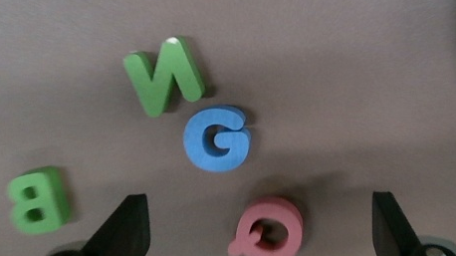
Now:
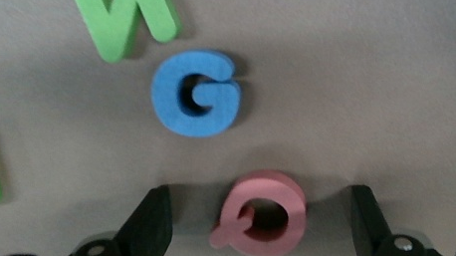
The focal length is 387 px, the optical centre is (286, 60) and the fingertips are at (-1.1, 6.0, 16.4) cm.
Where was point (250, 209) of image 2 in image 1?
[259, 226]
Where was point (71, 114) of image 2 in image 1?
[123, 154]
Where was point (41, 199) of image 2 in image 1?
[99, 219]
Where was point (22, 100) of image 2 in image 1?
[87, 144]
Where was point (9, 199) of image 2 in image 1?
[76, 219]
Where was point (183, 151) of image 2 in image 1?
[207, 182]
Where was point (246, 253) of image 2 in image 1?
out of view
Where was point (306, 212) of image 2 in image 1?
[303, 230]
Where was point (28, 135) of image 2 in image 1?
[90, 171]
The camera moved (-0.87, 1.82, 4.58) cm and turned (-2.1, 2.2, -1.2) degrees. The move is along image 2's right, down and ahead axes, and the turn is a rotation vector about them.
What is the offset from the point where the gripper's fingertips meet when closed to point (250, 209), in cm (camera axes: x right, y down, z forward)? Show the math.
Match in image 1: (259, 226)
Lens distortion: small
With the camera's turn undone = (259, 226) rotated by (2.1, -2.2, 1.2) degrees = (241, 209)
Disparity in x = 241 - 250 = -9 px, too small to triangulate
Estimated depth ≈ 14.9 cm
Right of the camera = (x - centre x) × depth / focal length = (250 - 286) × 14.9 / 387 = -1.4 cm
Down from the camera = (y - centre y) × depth / focal length = (209 - 60) × 14.9 / 387 = 5.7 cm
From the fingertips = (right, down, depth) - fingertips = (-1.4, 5.7, 14.9) - (-1.1, 6.0, 16.4) = (-0.3, -0.3, -1.5) cm
Would closing now pinch that exact spot? yes
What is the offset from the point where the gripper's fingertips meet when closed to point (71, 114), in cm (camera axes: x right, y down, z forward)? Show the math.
Match in image 1: (123, 154)
Lens distortion: small
With the camera's turn undone = (123, 154) rotated by (2.1, -2.2, 1.2) degrees = (105, 137)
Disparity in x = 105 - 71 = 34 px
Pixels from centre = 105 - 286 = -181 px
Depth = (focal length × move right - pixels from centre × move ahead) / disparity = (387 × (-0.87) - (-181) × 4.58) / 34 = (-336.69 - (-828.98)) / 34 = 492.29 / 34 = 14.5 cm
Right of the camera = (x - centre x) × depth / focal length = (71 - 286) × 14.5 / 387 = -8.1 cm
Down from the camera = (y - centre y) × depth / focal length = (114 - 60) × 14.5 / 387 = 2.0 cm
From the fingertips = (right, down, depth) - fingertips = (-8.1, 2.0, 14.5) - (-1.1, 6.0, 16.4) = (-7.0, -4.0, -1.9) cm
Would closing now pinch that exact spot? no
